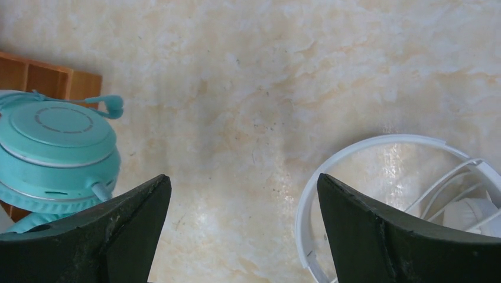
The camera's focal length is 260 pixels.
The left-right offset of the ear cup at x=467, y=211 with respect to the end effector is 18 centimeters right.
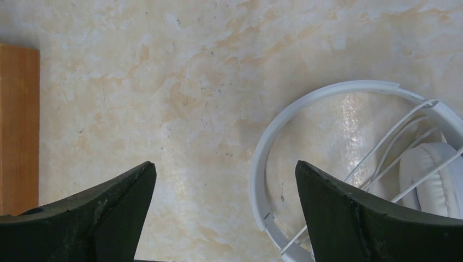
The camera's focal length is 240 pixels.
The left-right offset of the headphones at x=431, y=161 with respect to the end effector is 15 centimeters right.
